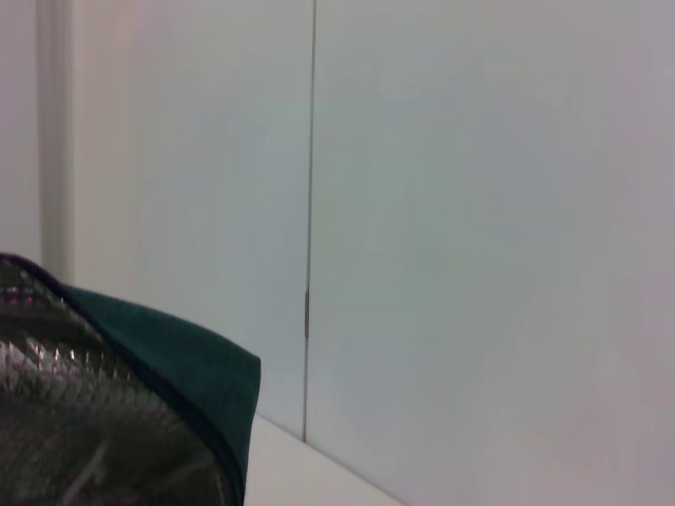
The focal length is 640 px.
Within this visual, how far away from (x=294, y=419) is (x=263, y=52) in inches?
13.56

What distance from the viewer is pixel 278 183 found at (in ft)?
1.923

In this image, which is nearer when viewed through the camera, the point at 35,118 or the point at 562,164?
the point at 562,164

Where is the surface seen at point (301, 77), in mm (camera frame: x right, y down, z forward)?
(-36, -145, 524)

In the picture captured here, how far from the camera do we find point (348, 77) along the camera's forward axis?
47.1 centimetres

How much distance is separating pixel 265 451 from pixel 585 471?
330 mm

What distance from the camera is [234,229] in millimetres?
666

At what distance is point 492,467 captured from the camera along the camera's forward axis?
424 mm

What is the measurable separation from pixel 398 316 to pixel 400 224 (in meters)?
0.071

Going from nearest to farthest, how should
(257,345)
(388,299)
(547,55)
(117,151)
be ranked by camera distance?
(547,55) < (388,299) < (257,345) < (117,151)

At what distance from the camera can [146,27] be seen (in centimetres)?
76.2

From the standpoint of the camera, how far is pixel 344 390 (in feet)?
1.804

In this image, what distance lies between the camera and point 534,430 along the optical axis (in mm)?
393

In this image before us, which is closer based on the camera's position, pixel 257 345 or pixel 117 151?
pixel 257 345

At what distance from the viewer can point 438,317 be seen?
0.445 meters

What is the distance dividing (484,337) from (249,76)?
0.333 metres

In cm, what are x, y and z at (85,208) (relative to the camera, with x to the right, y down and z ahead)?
(-41.0, -7.4, 102.0)

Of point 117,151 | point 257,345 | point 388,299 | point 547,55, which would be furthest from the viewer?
point 117,151

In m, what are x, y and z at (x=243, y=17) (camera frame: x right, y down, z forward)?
(-0.091, -0.213, 0.577)

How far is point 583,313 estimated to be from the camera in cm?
35.3

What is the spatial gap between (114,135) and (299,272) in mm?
457

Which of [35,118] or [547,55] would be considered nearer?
[547,55]

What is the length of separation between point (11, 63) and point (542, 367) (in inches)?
42.95
